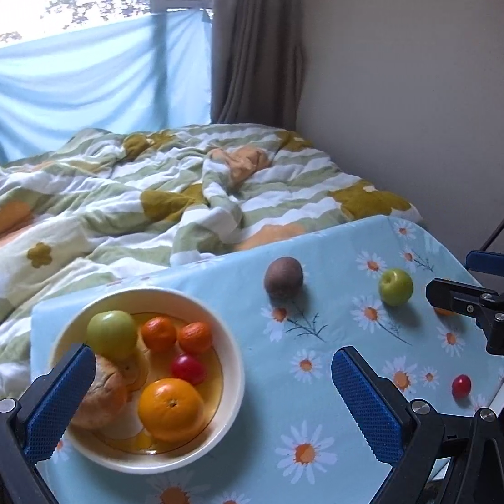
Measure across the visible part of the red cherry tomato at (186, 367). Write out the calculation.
Physical span ≈ 3.6 cm
Edge pixels: (172, 362), (206, 376)
Span in pixels = √((206 - 172)² + (376 - 362)²) = 37 px
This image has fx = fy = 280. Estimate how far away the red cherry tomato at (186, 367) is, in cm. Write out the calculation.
Depth = focal length × physical span / span in pixels = 280 × 3.6 / 37 = 27.2 cm
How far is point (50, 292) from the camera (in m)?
0.56
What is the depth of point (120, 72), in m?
1.10
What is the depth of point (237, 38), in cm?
101.6
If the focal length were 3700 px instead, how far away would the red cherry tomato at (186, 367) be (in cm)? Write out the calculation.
Depth = focal length × physical span / span in pixels = 3700 × 3.6 / 37 = 360.0 cm
